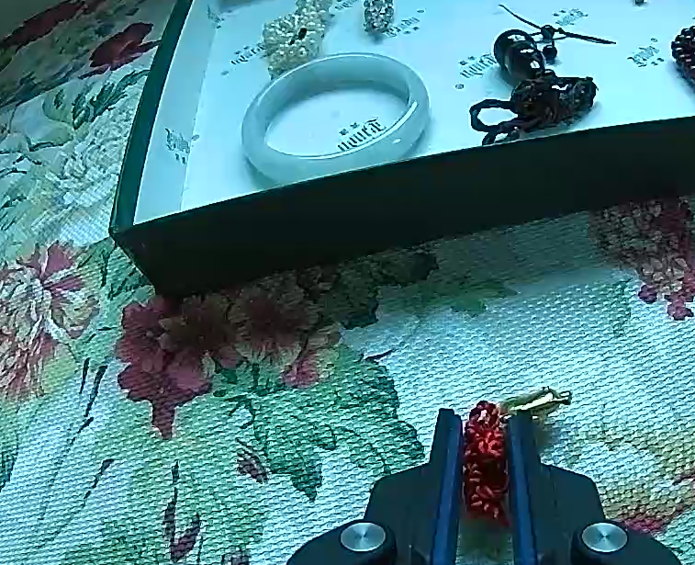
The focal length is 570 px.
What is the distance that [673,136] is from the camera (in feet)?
0.446

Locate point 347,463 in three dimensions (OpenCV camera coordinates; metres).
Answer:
(-0.001, 0.045, 0.137)

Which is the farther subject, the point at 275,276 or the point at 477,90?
the point at 477,90

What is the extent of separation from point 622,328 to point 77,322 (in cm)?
17.6

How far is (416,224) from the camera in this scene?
0.528 ft

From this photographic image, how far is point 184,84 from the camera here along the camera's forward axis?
0.733ft

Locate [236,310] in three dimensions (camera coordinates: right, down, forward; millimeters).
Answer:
(-34, 8, 171)

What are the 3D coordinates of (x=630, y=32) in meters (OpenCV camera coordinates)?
(0.121, -0.114, 0.213)

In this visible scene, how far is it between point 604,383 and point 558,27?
0.556 feet

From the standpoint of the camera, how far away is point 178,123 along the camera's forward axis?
213mm

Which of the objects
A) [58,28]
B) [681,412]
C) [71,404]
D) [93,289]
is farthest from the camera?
[58,28]

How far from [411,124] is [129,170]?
0.311ft

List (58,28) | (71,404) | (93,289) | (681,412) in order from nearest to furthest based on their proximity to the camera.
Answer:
(681,412) → (71,404) → (93,289) → (58,28)

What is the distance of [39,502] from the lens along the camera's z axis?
14.9cm

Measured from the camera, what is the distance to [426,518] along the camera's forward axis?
3.33 inches

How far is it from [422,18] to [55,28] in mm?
339

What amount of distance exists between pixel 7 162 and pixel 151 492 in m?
0.207

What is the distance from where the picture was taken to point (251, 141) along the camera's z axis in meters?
0.197

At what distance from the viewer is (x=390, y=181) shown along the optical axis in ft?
0.472

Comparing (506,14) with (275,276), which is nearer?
(275,276)

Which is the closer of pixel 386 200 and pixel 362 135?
pixel 386 200

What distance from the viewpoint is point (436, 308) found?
156mm

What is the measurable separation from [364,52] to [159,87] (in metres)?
0.090
